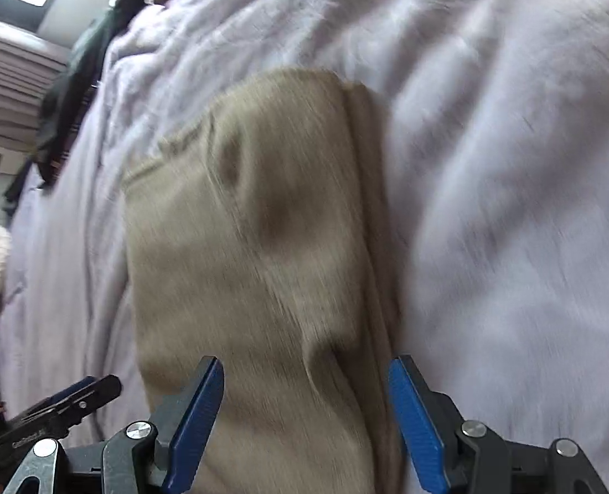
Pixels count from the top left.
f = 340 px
**How far off is point column 470, row 292 from whoever took this picture in cm? Roughly is fine.**
around 15 cm

**what is distance of point column 140, row 119 to the camera
Measure in cm. Roughly is fine.**
around 45 cm

**How far from the camera would you say point column 129, row 56 is in cm? Roughly is fine.**
around 58 cm

